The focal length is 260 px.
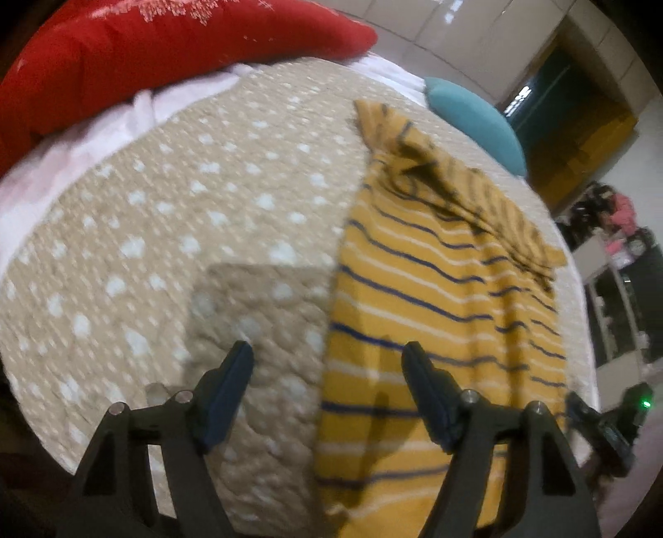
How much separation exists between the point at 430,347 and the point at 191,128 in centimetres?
28.1

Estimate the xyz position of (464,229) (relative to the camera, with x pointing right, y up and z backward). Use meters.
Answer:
(0.148, 0.053, -0.246)

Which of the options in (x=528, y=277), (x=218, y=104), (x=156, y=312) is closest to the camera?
(x=156, y=312)

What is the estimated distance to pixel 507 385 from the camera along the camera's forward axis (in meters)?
0.160

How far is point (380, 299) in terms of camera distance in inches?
6.35

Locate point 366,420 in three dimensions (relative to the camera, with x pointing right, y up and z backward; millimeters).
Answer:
(20, -75, -118)

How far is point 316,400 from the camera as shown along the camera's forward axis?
0.118 m

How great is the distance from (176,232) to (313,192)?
117 millimetres

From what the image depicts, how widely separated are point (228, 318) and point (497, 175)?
0.651 meters

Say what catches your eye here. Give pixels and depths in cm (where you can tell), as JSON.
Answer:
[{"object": "beige dotted quilt", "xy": [199, 215], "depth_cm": 14.7}, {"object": "long red cushion", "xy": [137, 58]}, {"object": "teal pillow", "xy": [477, 120], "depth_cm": 57.6}]

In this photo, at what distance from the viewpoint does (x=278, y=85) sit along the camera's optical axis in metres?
0.285

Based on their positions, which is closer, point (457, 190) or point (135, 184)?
point (135, 184)

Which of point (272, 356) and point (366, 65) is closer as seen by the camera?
point (272, 356)

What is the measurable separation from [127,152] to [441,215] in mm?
313

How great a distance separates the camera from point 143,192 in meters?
0.137

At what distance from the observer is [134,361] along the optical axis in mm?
90

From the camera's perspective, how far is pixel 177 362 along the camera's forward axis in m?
0.100

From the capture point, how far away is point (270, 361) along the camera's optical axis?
11.9 cm
